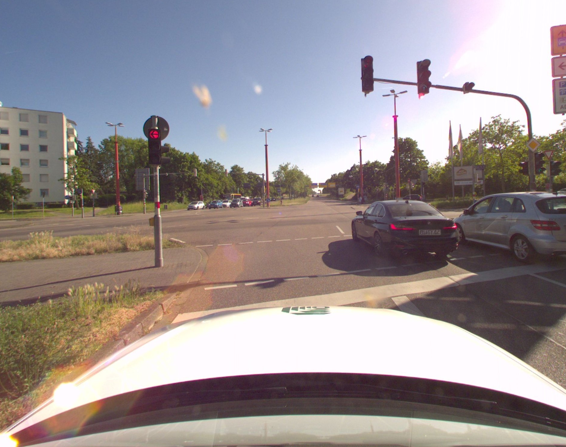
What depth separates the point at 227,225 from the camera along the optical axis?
17.1 m

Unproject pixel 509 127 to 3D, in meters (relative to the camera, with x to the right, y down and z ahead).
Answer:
(27.44, -11.33, 32.64)

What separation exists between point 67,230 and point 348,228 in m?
17.0

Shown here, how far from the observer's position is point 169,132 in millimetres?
7093

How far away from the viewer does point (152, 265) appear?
23.6ft

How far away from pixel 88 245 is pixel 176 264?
14.3 ft

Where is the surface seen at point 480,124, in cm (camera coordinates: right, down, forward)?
(2279, -1115, 3115)

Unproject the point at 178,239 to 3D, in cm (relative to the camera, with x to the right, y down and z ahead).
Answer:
(-403, 56, 1190)

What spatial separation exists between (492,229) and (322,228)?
7.71m

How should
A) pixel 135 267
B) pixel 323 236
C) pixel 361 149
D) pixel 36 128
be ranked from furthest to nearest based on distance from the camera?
pixel 36 128 → pixel 361 149 → pixel 323 236 → pixel 135 267

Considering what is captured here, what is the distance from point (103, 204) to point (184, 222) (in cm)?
4821

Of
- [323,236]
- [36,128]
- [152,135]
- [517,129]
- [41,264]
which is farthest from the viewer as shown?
[36,128]

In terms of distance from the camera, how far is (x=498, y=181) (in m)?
67.9

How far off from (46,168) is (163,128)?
6656 cm

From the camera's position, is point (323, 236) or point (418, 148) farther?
point (418, 148)

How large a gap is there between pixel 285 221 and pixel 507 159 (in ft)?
104

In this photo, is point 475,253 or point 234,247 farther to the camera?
point 234,247

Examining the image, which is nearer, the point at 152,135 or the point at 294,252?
the point at 152,135

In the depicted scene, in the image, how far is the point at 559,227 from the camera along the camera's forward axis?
564 cm

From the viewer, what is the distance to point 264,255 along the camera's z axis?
812cm

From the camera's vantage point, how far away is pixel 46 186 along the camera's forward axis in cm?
5831

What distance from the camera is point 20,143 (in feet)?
184

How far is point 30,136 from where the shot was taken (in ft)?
186
